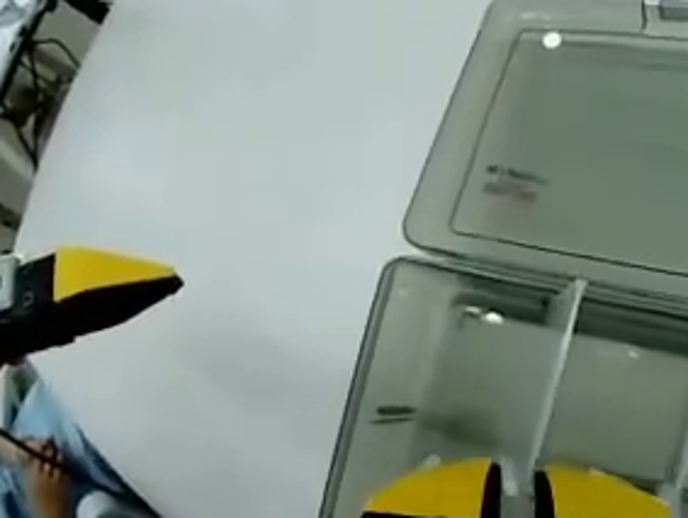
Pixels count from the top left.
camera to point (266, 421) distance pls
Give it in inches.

9.9 in.

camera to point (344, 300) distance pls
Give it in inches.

9.4 in.

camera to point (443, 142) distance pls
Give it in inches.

7.3 in.

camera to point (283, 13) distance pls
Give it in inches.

13.2 in.

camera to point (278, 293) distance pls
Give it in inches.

10.4 in.

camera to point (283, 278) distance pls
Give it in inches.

10.4 in.

